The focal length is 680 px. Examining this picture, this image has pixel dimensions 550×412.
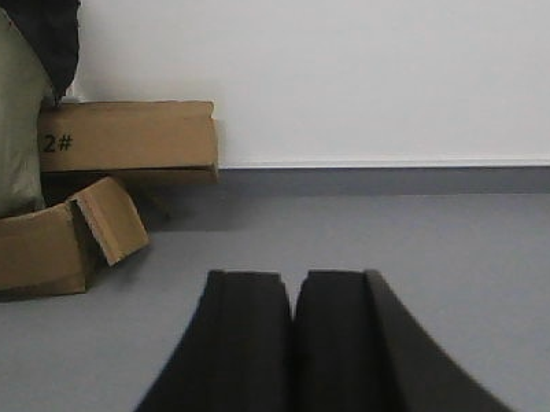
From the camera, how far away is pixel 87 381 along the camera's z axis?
59.20 inches

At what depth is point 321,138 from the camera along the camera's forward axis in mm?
2204

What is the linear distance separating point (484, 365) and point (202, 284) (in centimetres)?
72.7

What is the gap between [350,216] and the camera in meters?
2.16

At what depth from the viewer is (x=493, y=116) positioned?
2.17 m

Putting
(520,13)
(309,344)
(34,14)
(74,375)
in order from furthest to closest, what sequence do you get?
(520,13)
(34,14)
(74,375)
(309,344)

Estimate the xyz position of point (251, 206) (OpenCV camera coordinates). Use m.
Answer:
(-0.075, 0.001, 2.229)

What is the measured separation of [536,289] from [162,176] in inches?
41.19

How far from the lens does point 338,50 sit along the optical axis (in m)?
2.06

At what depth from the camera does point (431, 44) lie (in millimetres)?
2053

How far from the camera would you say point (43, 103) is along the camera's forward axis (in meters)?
1.91

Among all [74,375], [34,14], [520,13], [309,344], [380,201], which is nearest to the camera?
[309,344]

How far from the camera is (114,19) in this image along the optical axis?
2024mm

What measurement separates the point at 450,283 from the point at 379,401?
1.79m

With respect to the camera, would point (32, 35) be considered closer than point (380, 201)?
Yes

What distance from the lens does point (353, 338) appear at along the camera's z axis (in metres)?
0.10

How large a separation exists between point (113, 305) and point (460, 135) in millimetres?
1200

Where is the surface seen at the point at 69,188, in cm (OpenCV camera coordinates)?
(-56.6, -4.9, 190.7)

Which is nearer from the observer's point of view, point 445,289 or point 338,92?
point 445,289

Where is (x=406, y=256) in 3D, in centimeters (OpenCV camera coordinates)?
(37.2, 14.0, 193.9)

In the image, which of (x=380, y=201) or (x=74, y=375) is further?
(x=380, y=201)

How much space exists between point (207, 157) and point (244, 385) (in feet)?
5.98

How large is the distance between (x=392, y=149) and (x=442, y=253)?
16.89 inches
